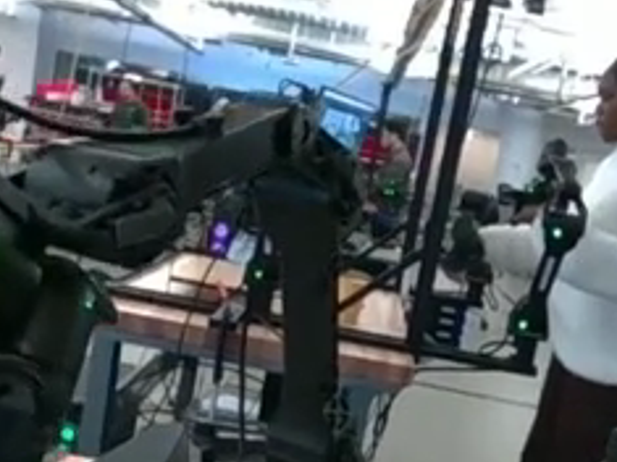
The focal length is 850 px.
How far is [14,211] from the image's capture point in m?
0.417

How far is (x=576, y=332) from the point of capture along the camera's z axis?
6.458ft

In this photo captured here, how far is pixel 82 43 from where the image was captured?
5.491 m

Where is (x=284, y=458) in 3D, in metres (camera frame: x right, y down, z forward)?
(-0.023, 0.219, 0.802)

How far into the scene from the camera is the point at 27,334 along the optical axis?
0.419 metres

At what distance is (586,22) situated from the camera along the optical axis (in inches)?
193.03

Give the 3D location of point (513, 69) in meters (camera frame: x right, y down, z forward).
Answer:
(1.196, -0.930, 5.038)

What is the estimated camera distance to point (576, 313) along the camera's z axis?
1.965 metres

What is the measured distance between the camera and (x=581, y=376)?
6.475 ft

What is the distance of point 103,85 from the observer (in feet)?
18.016

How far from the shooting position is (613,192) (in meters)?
1.983

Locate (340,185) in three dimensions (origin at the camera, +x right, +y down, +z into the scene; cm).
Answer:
(2.2, -3.1, 59.8)
